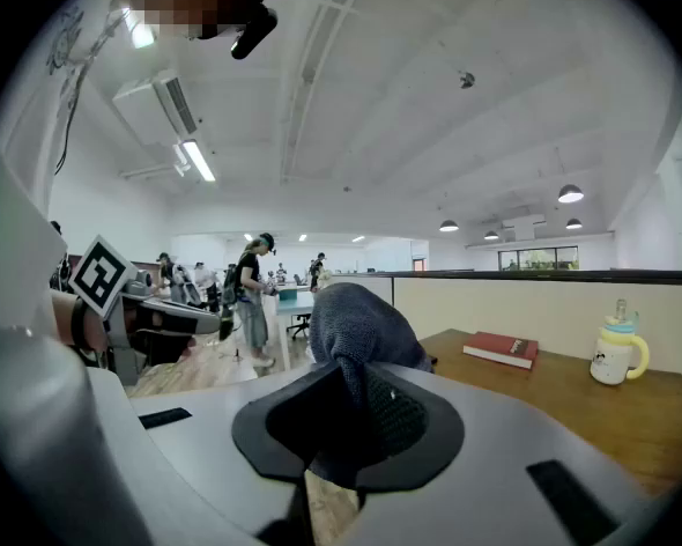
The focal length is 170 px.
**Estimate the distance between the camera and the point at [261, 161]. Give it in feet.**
10.4 feet

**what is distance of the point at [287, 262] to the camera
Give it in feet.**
17.2 feet

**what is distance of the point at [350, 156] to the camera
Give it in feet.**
10.7 feet

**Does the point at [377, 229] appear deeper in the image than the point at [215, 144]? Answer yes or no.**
yes

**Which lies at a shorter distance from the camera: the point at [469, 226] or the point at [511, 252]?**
the point at [511, 252]

